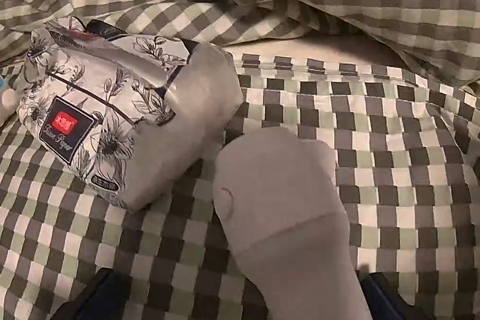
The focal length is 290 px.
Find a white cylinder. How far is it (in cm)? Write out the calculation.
Location: (277, 205)
Opposite edges: (255, 285), (349, 252)
Apparent size = sqrt((349 - 255)**2 + (285 - 252)**2) = 100 px
Actual size ~ 3.2 cm
Distance = focal length * actual size / apparent size = 290 * 3.2 / 100 = 9.3 cm
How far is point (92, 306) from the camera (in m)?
0.082
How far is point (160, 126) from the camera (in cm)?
11.5
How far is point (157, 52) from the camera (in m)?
0.111
